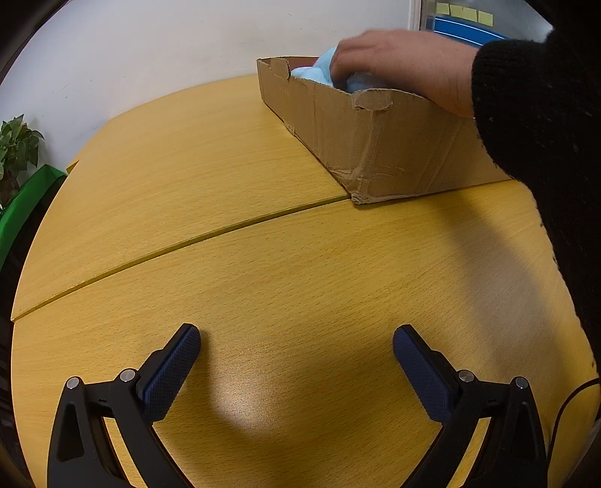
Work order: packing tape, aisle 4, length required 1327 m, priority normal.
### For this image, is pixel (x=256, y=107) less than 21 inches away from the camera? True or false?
true

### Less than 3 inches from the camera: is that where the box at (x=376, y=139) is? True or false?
false

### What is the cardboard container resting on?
It is resting on the wooden table.

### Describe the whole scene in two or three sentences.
A person in a black sleeve reaches into a worn, open cardboard box on a yellowish wooden table. Two dark gripper fingers with padded tips reach in from the bottom of the view. A pale wall is behind the table, and a leafy green plant is at the left edge.

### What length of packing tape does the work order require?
The work order requires 1327 m of packing tape.

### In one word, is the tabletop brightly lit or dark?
Bright

